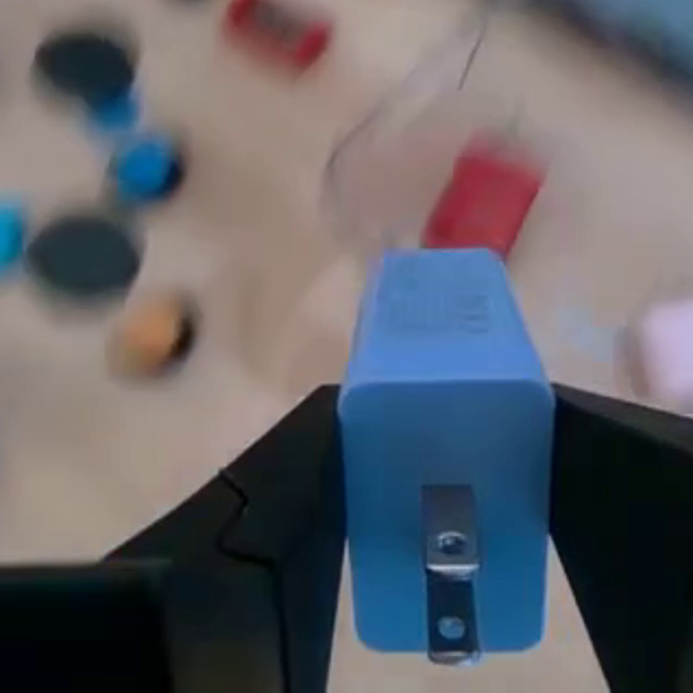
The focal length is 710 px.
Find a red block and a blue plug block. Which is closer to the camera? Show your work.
Red block: pixel (480, 197), depth ≈ 36.7 cm
Blue plug block: pixel (445, 443), depth ≈ 9.1 cm
Depths: 9.1 < 36.7
Closer: blue plug block
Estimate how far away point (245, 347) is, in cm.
37.1
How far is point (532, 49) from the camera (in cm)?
44.5
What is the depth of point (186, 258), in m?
0.390
